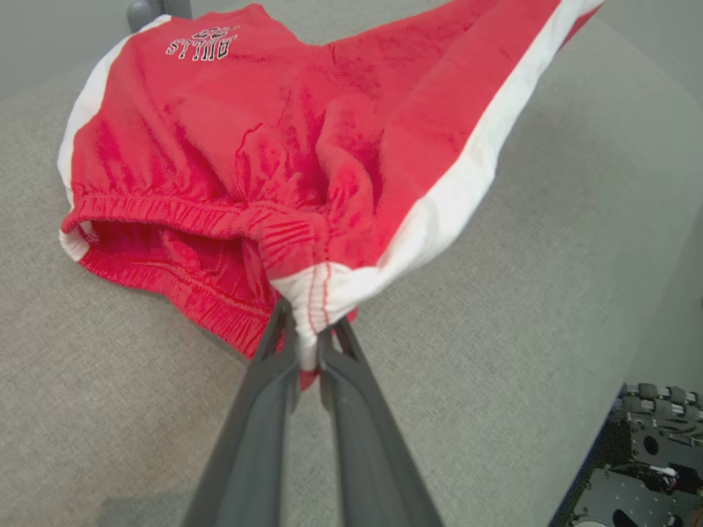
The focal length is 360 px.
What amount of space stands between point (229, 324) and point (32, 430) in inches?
4.36

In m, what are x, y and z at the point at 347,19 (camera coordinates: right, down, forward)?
(-0.005, -0.253, 0.377)

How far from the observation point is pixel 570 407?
25.1 centimetres

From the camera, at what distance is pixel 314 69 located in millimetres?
246

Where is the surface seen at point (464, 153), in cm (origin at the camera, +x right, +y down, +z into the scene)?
(4.5, -4.4, 14.9)

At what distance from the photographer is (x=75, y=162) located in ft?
0.643

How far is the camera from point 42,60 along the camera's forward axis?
1.458 ft

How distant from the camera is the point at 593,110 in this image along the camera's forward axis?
400 millimetres

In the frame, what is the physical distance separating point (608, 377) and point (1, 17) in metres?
0.727

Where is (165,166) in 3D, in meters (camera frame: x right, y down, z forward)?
(-0.107, -0.056, 0.199)

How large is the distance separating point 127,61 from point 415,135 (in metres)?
0.246

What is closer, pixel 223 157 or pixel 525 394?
pixel 223 157

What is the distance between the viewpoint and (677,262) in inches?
13.57

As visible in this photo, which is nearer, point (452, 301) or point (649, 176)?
point (452, 301)

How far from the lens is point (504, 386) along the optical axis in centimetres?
24.0

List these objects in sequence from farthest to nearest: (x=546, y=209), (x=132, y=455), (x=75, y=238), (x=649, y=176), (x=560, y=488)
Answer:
(x=649, y=176)
(x=546, y=209)
(x=560, y=488)
(x=75, y=238)
(x=132, y=455)

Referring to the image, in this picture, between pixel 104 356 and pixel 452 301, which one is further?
pixel 452 301

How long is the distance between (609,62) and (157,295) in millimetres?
565

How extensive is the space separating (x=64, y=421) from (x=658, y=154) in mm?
562

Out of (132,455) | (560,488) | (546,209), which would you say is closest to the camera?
(132,455)

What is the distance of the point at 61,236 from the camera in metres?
0.184

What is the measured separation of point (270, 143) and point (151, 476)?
0.585 feet

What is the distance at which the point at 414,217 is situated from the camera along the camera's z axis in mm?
118
